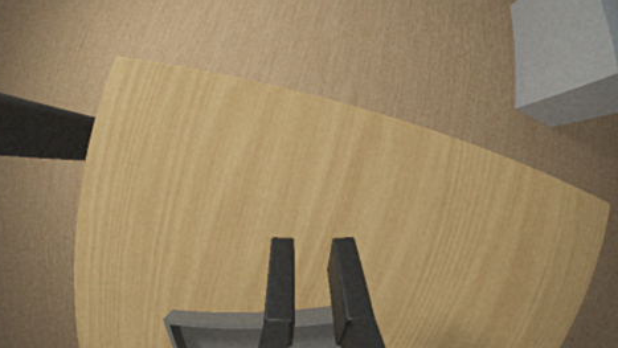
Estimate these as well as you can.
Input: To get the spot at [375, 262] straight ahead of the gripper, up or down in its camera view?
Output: Down.
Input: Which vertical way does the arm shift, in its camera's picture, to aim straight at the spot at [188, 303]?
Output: Down.
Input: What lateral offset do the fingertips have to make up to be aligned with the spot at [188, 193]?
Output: Left 7.3 cm.
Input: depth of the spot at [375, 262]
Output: 14.6 cm.
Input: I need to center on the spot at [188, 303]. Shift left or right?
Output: Left.
